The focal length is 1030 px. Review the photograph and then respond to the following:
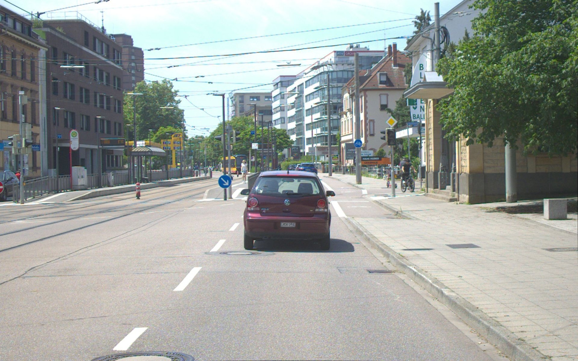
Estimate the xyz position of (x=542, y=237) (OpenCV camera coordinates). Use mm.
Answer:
(4922, 1162, 19847)

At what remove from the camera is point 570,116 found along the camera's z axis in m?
27.5

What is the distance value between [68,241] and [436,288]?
11069 millimetres

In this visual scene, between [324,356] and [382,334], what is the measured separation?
1.16 metres

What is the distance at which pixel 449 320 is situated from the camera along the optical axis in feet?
34.7

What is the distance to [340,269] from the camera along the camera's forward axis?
15.8 metres

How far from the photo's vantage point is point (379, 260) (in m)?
17.4

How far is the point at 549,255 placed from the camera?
52.9 feet

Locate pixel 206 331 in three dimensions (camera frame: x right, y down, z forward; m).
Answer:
(-0.74, 1.42, 9.48)

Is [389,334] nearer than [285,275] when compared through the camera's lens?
Yes

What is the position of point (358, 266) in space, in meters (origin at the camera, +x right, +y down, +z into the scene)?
(1.15, 1.41, 16.43)

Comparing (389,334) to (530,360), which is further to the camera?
(389,334)

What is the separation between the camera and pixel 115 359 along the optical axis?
27.4 ft

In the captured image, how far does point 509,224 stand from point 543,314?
47.1ft

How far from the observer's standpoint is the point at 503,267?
1460 cm

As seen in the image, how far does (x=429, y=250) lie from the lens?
58.5 ft

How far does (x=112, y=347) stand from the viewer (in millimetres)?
8747

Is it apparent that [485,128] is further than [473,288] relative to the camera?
Yes

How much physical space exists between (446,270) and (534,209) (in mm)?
16171

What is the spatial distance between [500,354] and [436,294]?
423cm

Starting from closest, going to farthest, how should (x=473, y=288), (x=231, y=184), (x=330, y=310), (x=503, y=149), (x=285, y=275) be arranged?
1. (x=330, y=310)
2. (x=473, y=288)
3. (x=285, y=275)
4. (x=503, y=149)
5. (x=231, y=184)

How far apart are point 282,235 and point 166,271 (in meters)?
3.36

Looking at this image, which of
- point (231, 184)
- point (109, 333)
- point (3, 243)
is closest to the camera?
point (109, 333)
